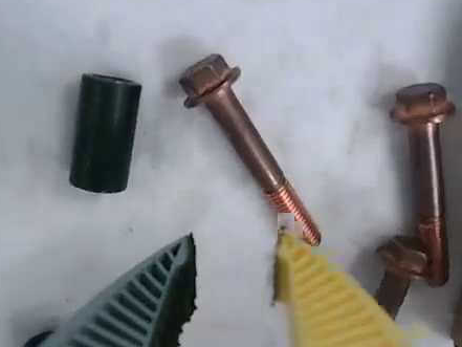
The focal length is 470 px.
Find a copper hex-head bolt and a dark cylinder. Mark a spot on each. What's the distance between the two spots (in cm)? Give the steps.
Copper hex-head bolt: pixel (207, 81), depth: about 15.7 cm
Dark cylinder: pixel (107, 98), depth: about 15.3 cm
Offset in the image plane: about 3.3 cm
Depth offset = 15.7 - 15.3 = 0.4 cm
Total distance = sqrt(offset in the image plane^2 + depth offset^2) = sqrt(3.3^2 + 0.4^2) = 3.3 cm
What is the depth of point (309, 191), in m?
0.180
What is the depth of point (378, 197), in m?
0.182
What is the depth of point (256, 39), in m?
0.171
